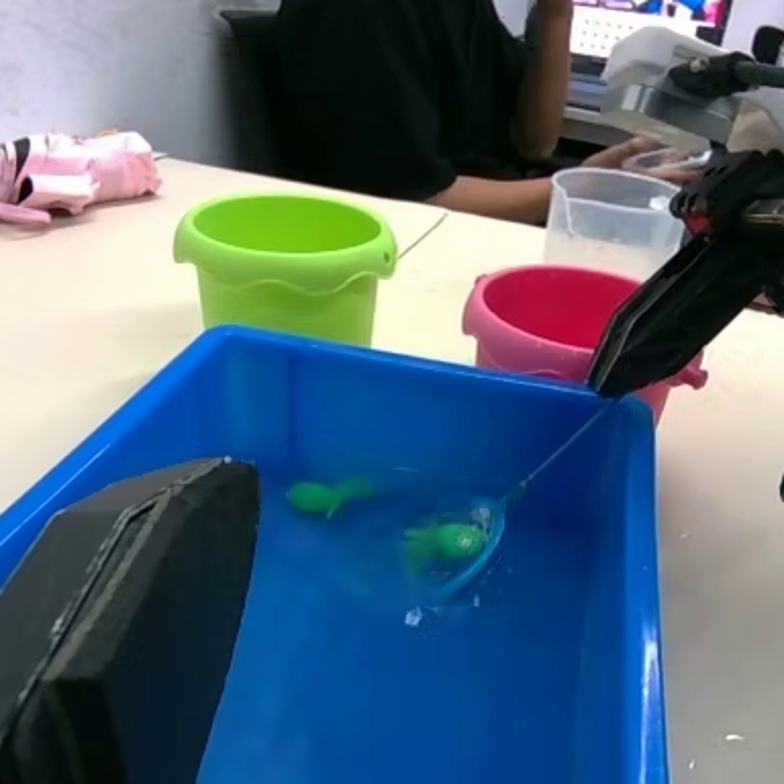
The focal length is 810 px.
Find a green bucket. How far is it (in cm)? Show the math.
Location: (295, 264)
Opposite edges: (174, 252), (389, 276)
Apparent size = √((389 - 174)² + (276 - 252)²) = 216 px
Actual size ≈ 10.8 cm
Depth = focal length · actual size / apparent size = 810 · 10.8 / 216 = 40.5 cm
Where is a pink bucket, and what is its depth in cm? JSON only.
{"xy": [517, 335], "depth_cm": 32.5}
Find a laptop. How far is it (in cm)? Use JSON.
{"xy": [695, 5], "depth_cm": 131.3}
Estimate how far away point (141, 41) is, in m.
0.857
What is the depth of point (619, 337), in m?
0.300
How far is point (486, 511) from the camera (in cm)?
34.0
